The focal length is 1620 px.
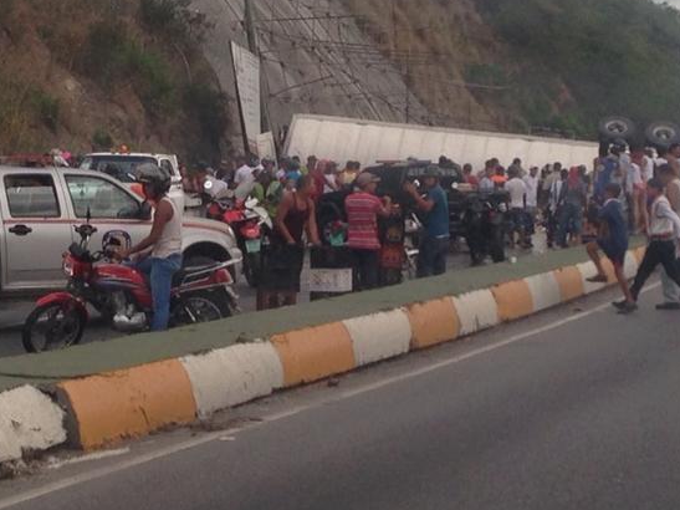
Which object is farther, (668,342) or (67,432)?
(668,342)

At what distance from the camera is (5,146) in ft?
118

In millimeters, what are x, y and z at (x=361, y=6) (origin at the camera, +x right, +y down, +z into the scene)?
(813, -9552, 62479)

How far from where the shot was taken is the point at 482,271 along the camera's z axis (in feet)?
66.6

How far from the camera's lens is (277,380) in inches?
508

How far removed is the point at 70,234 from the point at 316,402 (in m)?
5.90

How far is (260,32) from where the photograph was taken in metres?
54.3

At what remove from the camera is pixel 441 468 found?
32.1ft

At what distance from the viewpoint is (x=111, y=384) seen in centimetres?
1073

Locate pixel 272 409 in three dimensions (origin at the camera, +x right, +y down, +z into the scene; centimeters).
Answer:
(-51, 116, 1223)

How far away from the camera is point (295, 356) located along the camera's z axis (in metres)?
13.2

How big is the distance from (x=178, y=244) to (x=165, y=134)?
1201 inches

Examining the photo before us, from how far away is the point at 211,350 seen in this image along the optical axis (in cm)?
1215

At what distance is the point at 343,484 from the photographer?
365 inches

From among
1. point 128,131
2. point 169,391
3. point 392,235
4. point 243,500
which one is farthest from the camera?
point 128,131

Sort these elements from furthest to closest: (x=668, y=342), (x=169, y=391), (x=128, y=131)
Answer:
(x=128, y=131)
(x=668, y=342)
(x=169, y=391)

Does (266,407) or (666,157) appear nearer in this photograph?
(266,407)

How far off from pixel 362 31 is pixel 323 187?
120ft

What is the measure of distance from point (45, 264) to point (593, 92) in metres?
64.1

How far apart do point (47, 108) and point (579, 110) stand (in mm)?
43730

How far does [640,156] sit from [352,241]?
434 inches

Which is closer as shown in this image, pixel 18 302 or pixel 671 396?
pixel 671 396

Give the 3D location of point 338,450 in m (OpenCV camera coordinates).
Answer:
(-0.01, 1.24, 10.36)
